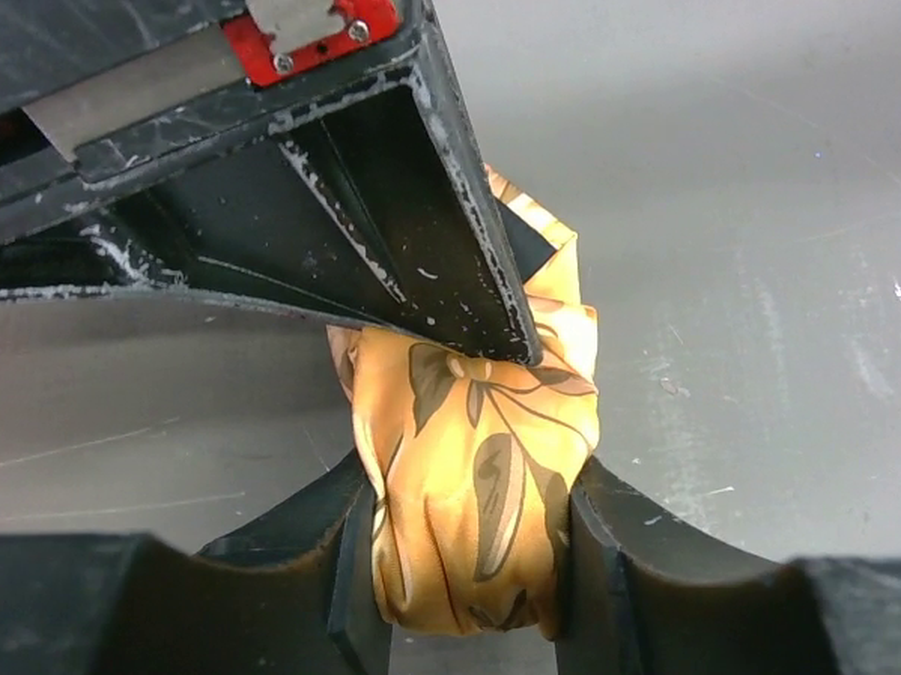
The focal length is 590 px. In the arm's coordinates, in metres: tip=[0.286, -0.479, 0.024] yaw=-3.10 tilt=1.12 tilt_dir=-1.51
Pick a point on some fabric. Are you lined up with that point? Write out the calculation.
Fabric: pixel (473, 445)
Going straight down, the gripper lands at: (473, 435)
Error right in the image: about 0.003 m
Error up in the image: about -0.008 m
Image right, in the arm's axes = (cos(yaw), sin(yaw)) = (cos(-3.10), sin(-3.10)) = (-0.999, -0.042)
Image up, in the arm's axes = (-sin(yaw), cos(yaw)) = (0.042, -0.999)
Move = error right * image right + error up * image up = 0.003 * (-0.999, -0.042) + (-0.008) * (0.042, -0.999) = (-0.003, 0.008) m
Goal = tip + move = (0.286, -0.479) + (-0.003, 0.008) = (0.283, -0.471) m
Length of the move = sqrt((-0.003)^2 + 0.008^2) = 0.009 m
Lined up (within 0.02 m)? 0.009 < 0.02, so yes
